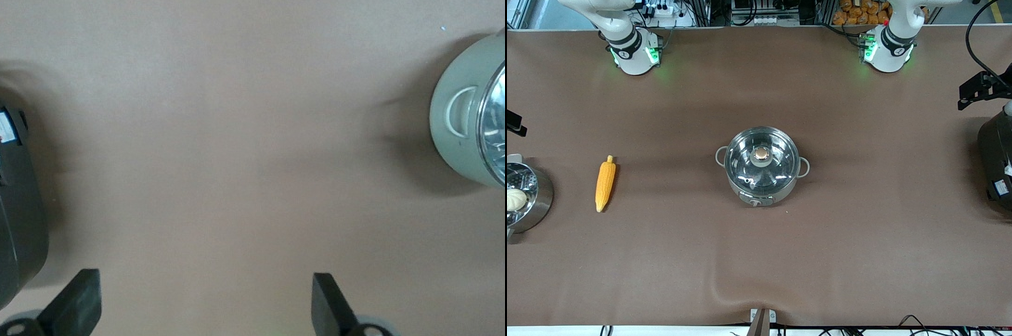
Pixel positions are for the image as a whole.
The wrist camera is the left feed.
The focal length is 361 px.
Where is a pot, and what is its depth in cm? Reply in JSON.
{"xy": [477, 115], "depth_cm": 47.8}
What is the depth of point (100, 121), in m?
0.616
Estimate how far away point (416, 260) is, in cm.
67.5
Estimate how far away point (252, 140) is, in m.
0.623
